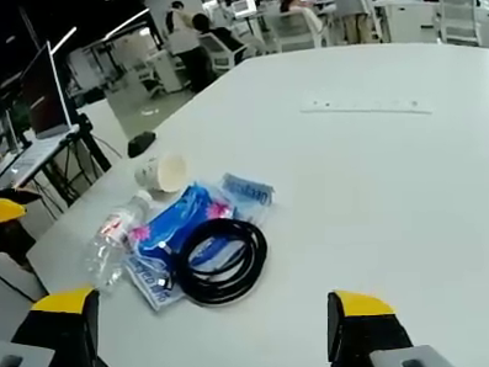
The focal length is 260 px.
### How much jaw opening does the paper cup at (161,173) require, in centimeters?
5.7 centimeters

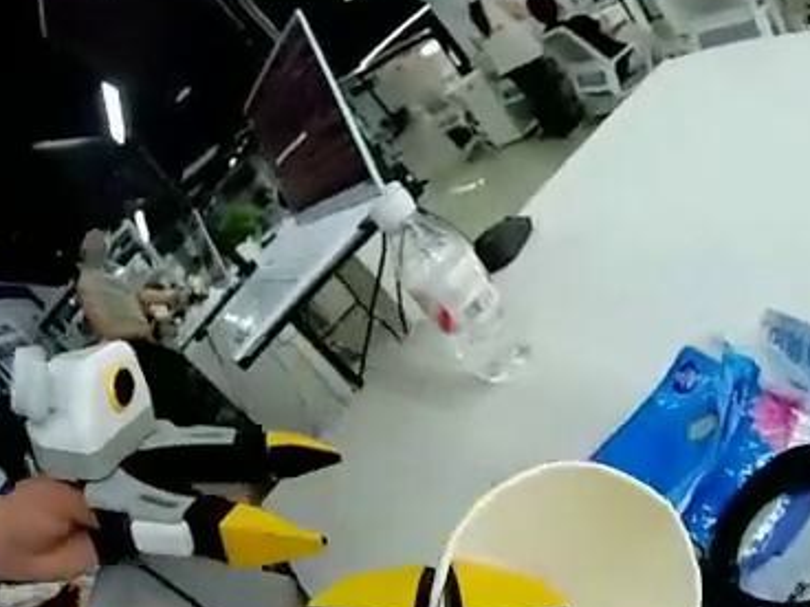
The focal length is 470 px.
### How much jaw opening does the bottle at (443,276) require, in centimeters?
5.5 centimeters

